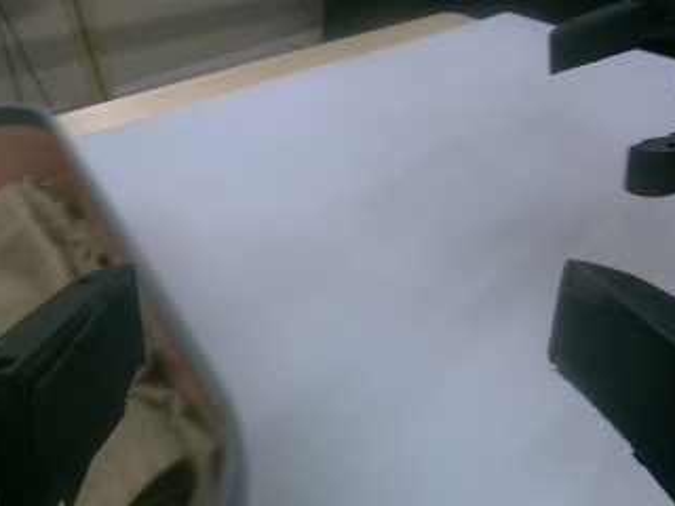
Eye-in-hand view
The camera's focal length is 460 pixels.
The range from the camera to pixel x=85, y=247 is 0.23 m.
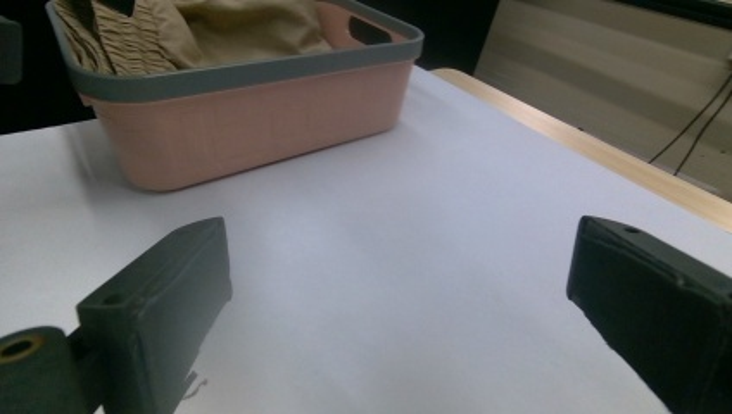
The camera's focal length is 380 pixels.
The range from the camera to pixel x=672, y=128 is 1.16 m.
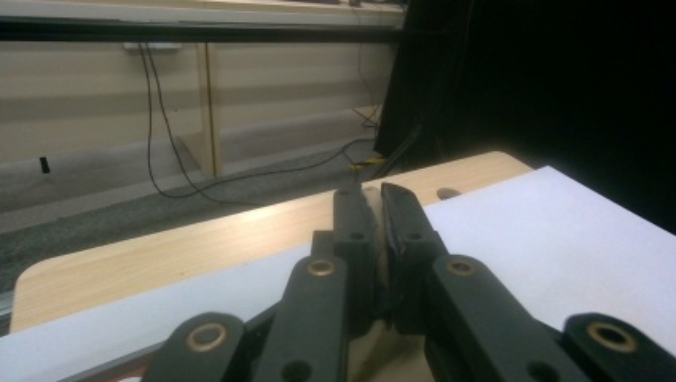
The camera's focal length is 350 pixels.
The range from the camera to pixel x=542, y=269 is 0.42 m.
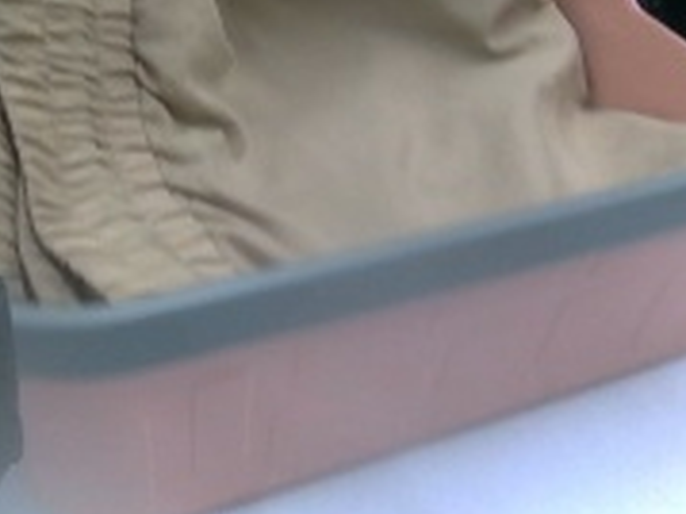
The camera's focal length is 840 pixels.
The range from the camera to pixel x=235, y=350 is 0.16 m.
